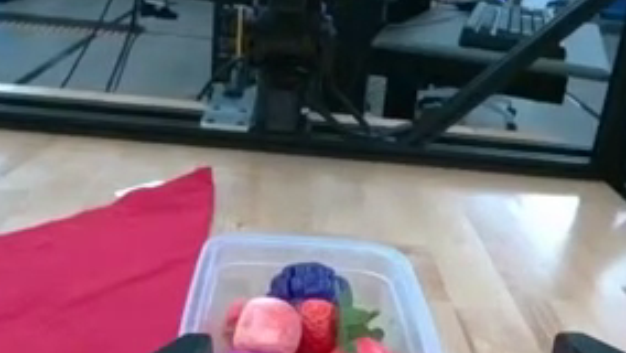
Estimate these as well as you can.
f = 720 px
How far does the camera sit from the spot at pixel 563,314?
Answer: approximately 486 millimetres
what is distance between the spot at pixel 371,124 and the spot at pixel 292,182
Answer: approximately 183 millimetres
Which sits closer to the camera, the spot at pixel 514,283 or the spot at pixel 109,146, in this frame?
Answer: the spot at pixel 514,283
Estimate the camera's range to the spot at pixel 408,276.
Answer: approximately 400 millimetres
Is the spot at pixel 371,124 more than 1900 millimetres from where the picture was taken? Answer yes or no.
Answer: no
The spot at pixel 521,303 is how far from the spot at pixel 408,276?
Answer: approximately 140 millimetres
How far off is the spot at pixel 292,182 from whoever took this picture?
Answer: approximately 682 millimetres
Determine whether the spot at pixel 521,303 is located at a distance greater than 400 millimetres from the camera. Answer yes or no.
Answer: yes
